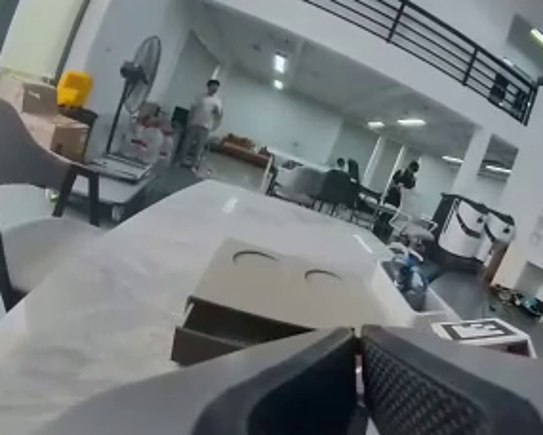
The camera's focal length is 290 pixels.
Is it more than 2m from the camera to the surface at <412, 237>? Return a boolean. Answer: True
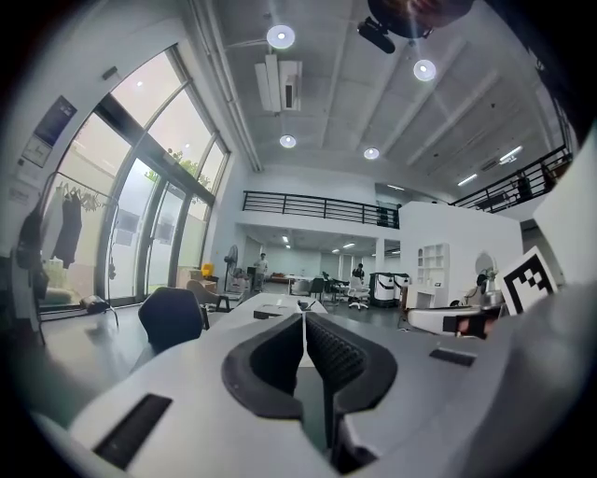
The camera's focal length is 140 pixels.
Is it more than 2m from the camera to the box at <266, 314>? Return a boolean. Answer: False
